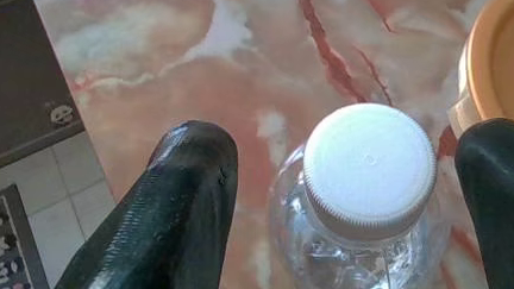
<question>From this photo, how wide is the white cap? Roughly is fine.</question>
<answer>about 0.03 meters</answer>
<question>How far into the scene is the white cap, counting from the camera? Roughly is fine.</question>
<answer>about 0.10 meters</answer>
